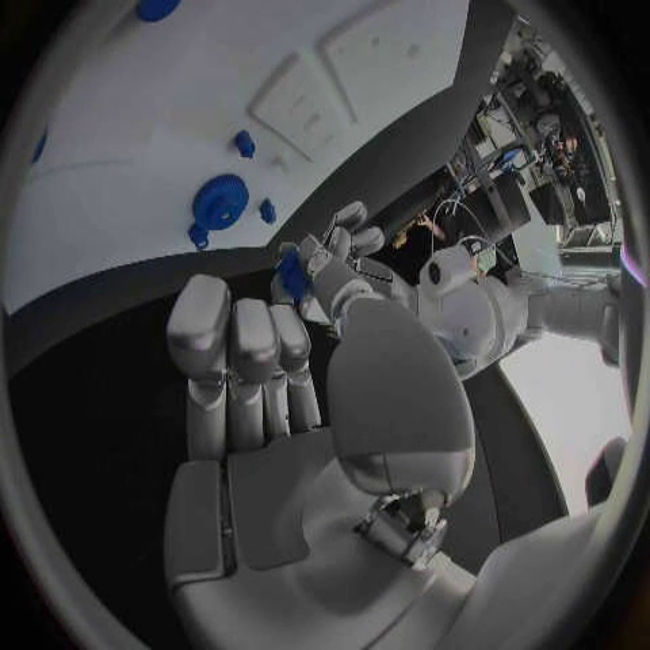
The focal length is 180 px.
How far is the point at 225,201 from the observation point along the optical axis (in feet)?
0.48

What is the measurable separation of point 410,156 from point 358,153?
18.1 cm

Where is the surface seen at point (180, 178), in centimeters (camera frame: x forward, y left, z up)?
(10.4, 11.5, 9.7)

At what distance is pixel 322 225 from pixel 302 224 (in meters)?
0.09

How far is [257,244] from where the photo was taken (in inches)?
12.07

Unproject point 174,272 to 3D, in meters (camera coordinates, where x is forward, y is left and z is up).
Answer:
(0.204, 0.207, 0.059)

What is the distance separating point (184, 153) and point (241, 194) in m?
0.07

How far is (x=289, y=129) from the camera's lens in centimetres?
12.6

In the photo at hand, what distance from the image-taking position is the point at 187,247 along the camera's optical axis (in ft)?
0.59

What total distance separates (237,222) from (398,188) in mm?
484

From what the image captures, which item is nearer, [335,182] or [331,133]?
[331,133]

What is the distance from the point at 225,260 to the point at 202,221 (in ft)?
0.47

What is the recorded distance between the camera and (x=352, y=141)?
0.618ft

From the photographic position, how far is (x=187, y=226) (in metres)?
0.15

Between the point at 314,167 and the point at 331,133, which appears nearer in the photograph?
the point at 331,133

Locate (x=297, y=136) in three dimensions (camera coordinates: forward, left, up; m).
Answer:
(0.138, 0.022, 0.145)

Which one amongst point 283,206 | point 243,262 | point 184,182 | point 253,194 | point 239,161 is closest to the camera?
point 184,182

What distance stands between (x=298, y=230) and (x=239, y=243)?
0.15 m

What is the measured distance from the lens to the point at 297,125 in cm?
12.6

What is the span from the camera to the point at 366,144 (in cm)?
21.1

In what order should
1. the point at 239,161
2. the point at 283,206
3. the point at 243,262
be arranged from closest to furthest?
1. the point at 239,161
2. the point at 283,206
3. the point at 243,262

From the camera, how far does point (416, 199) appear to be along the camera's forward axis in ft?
3.66
